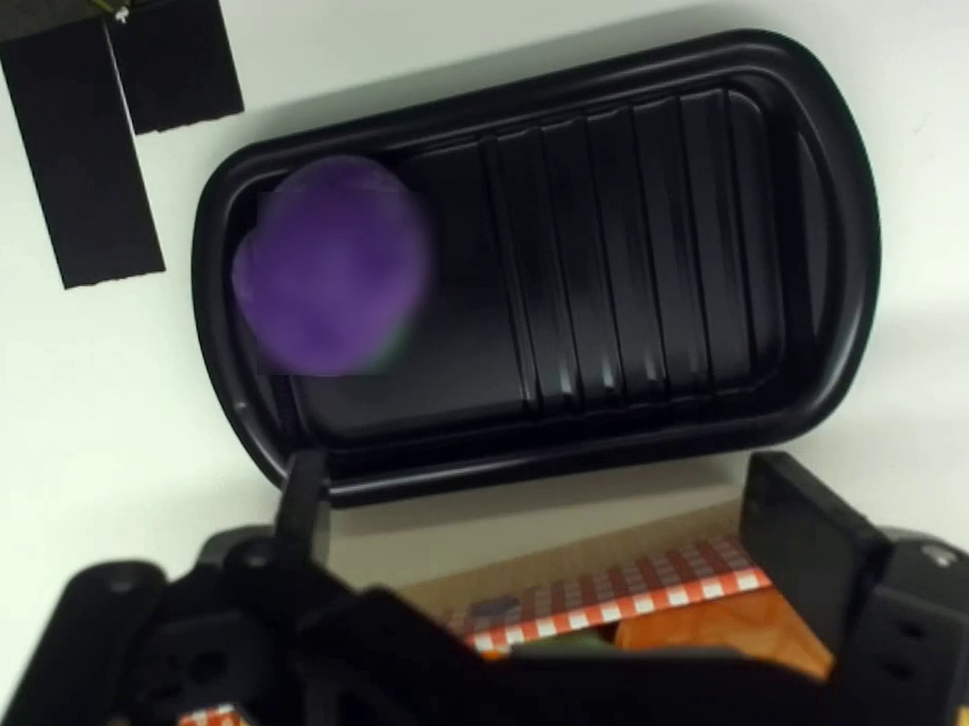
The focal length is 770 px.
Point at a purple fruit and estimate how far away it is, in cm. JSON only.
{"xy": [336, 273], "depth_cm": 26.2}
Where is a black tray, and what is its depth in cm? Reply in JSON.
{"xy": [631, 262], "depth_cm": 31.1}
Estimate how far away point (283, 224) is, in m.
0.269
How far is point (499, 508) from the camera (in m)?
0.348
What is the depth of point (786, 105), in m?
0.272
